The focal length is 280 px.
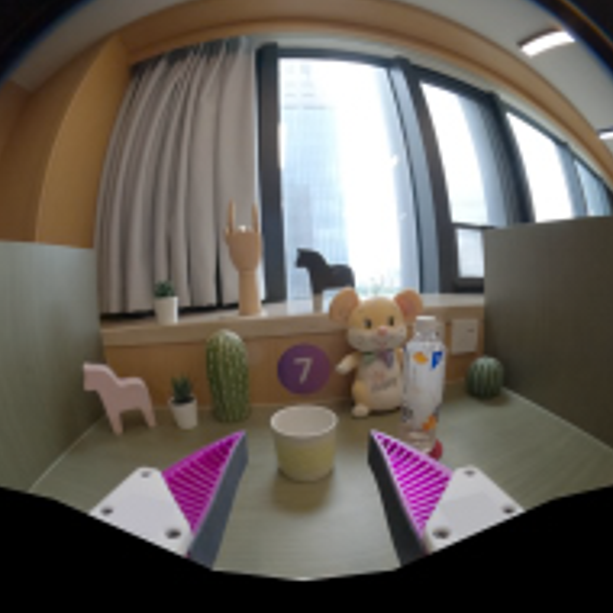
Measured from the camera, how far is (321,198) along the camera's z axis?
1195 mm

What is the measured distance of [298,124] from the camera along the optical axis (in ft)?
3.757

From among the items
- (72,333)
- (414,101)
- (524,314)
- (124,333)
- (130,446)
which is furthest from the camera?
(414,101)

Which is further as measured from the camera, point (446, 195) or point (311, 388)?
point (446, 195)

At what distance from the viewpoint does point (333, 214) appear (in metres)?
1.213

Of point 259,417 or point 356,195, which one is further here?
point 356,195

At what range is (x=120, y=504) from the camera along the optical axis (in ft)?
0.198

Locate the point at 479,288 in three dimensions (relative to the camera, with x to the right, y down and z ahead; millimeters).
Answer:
(865, -103, 1227)

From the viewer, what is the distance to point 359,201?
4.044 feet

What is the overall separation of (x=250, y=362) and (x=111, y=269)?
1.942ft

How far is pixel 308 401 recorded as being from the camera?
0.623 meters

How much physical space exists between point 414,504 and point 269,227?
1.070 meters

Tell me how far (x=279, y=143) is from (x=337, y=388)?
3.232ft

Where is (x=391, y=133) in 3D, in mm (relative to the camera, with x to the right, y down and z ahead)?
(449, -920, 1237)

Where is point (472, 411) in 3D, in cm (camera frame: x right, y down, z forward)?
(34.9, 21.3, 48.6)

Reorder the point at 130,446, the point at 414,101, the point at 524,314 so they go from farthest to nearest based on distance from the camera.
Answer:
the point at 414,101
the point at 524,314
the point at 130,446

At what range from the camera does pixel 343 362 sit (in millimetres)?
552

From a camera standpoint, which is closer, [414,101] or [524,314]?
[524,314]

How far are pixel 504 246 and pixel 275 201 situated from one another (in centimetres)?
82.9

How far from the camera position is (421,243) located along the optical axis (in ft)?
4.196

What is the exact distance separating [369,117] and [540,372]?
1.379m

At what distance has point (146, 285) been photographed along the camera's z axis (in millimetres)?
796

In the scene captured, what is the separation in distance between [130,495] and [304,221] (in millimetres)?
1205
